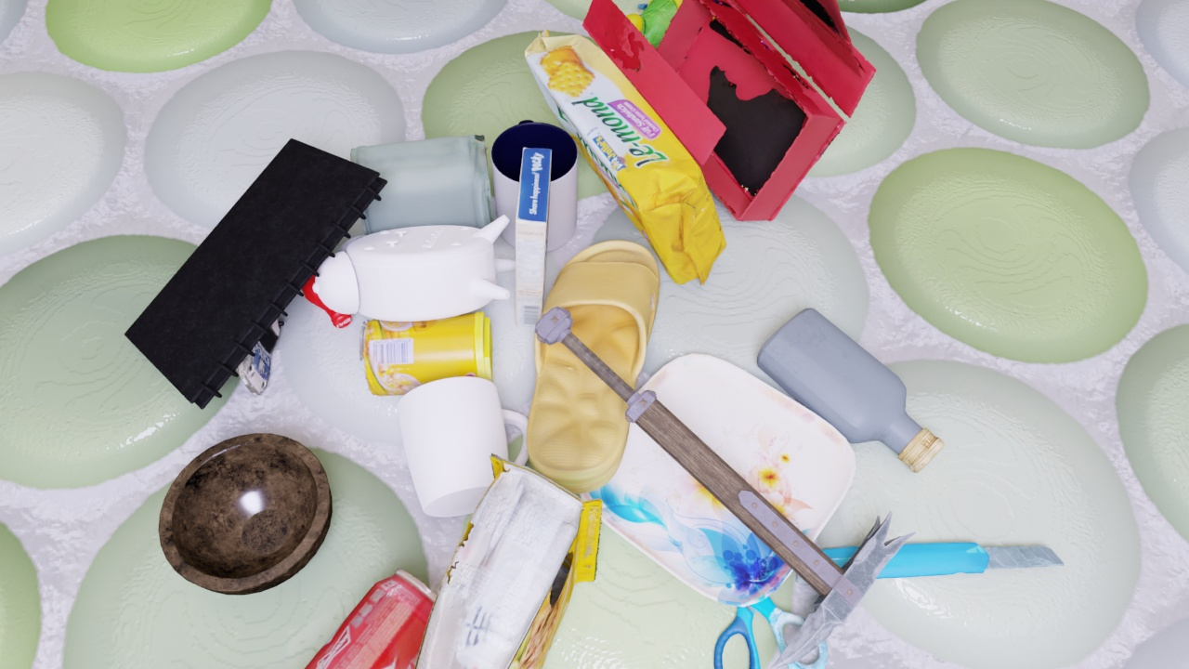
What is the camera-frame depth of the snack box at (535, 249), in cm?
73.8
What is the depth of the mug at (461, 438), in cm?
67.9
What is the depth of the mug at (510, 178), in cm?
81.4
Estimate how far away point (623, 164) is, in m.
0.750
